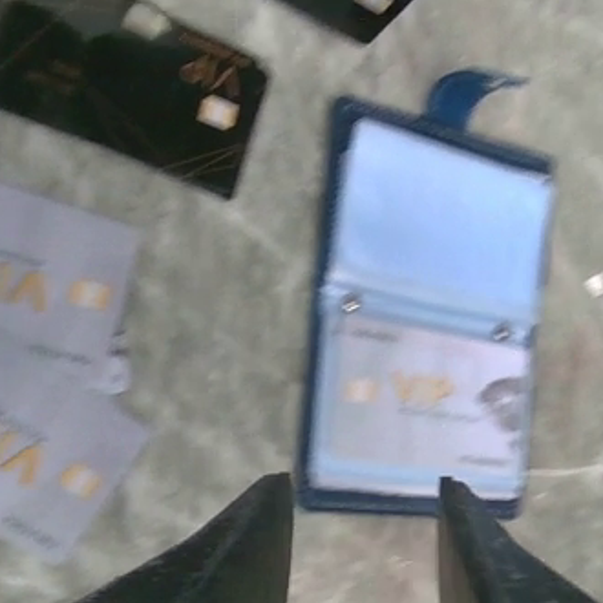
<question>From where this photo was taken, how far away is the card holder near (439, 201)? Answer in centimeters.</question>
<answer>31.4 cm</answer>
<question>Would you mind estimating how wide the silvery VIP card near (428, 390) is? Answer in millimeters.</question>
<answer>65 mm</answer>
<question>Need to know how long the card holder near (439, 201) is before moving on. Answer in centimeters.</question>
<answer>18.1 cm</answer>
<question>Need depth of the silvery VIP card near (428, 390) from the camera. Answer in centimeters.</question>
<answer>31.3 cm</answer>
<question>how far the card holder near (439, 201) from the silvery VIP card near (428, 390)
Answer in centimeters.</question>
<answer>7.5 cm</answer>
